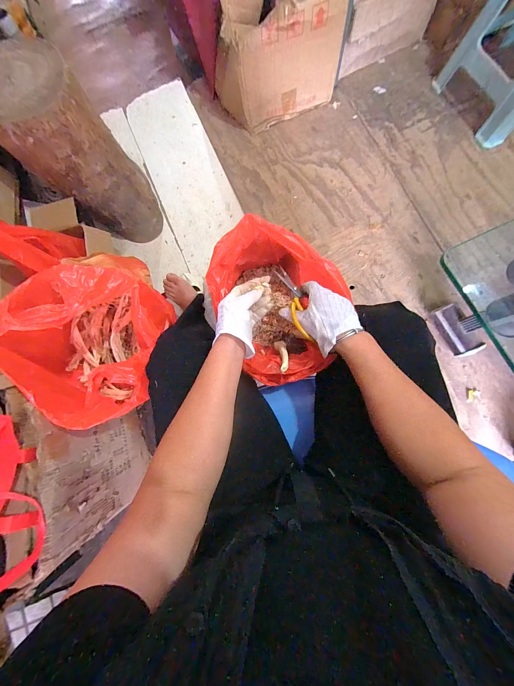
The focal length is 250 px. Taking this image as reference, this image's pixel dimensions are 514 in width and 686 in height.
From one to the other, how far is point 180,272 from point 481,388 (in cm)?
107.6

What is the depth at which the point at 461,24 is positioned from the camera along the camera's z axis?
877mm

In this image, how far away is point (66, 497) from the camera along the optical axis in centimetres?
50.2

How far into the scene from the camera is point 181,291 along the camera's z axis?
0.794m

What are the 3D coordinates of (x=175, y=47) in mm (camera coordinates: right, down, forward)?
(-351, -1276, 1080)

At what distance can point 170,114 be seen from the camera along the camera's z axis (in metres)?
1.006

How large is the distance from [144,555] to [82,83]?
76.41 inches

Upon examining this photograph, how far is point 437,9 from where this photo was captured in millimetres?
888

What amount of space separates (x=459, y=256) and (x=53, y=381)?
1.215 meters

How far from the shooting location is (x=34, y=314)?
0.354 metres

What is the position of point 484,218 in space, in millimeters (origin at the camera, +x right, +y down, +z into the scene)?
(791, -433, 871)

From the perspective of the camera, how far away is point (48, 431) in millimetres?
492

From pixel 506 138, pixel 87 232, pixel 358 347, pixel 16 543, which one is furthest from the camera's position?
pixel 506 138

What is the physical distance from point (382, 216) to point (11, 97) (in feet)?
3.570

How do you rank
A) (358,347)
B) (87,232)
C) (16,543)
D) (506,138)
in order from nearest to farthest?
1. (358,347)
2. (16,543)
3. (87,232)
4. (506,138)

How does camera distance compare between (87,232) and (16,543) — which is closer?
(16,543)

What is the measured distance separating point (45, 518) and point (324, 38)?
1433 mm

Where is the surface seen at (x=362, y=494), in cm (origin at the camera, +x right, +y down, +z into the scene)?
(16.8, 24.1, 39.9)

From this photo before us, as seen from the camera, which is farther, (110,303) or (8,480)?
(110,303)

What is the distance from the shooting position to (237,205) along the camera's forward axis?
3.111 feet

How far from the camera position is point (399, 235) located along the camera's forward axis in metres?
0.903

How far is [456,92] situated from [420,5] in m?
0.300

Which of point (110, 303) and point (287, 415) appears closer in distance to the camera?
point (287, 415)
